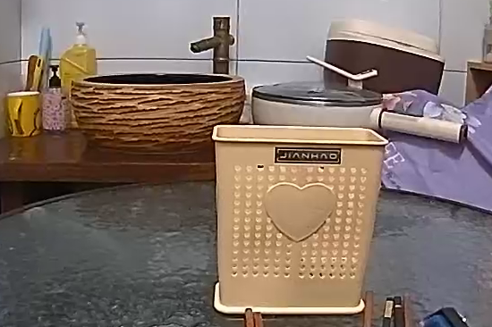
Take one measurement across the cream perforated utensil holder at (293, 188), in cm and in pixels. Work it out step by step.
True span ≈ 13.1 cm
Opposite edges: (217, 219), (374, 219)
Span in the image = 374 - 217 = 157 px
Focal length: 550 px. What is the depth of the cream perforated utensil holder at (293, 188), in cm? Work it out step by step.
Distance from the camera = focal length × true span / span in the image = 550 × 13.1 / 157 = 45.9 cm
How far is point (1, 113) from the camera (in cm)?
129.1
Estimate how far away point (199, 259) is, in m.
0.590
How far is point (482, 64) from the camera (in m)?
1.407
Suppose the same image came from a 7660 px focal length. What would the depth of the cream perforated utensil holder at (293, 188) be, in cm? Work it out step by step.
Distance from the camera = focal length × true span / span in the image = 7660 × 13.1 / 157 = 639.1 cm
